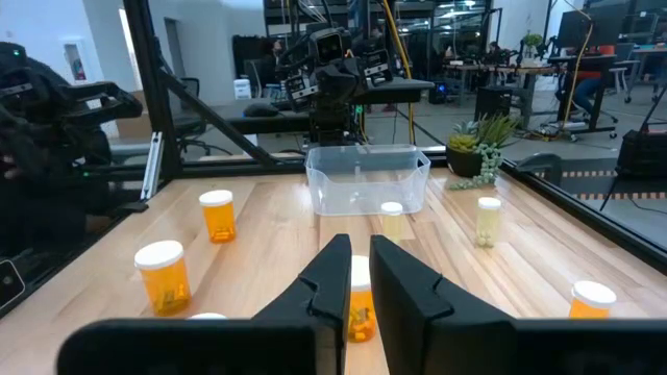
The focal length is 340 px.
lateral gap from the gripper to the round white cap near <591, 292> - right 19 centimeters
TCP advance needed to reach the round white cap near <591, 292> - 12 centimeters
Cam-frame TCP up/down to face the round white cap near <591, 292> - down
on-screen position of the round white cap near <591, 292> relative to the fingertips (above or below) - below
